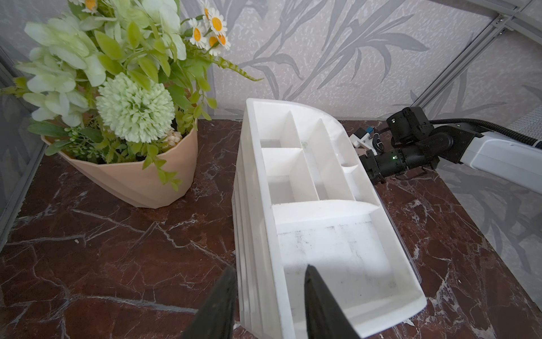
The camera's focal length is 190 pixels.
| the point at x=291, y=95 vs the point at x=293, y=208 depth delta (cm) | 42.9 |
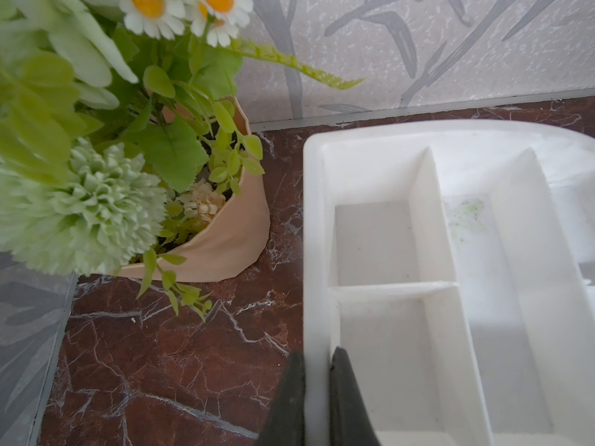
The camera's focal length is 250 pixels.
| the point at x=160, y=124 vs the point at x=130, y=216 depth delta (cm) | 3.9 |
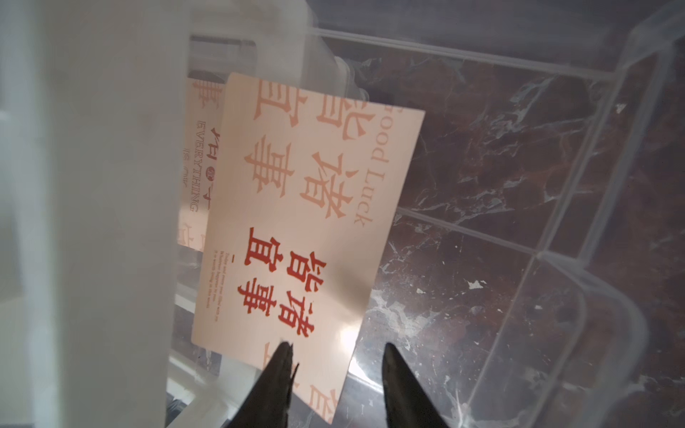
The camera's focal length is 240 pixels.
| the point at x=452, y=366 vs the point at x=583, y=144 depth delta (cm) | 5.5 |
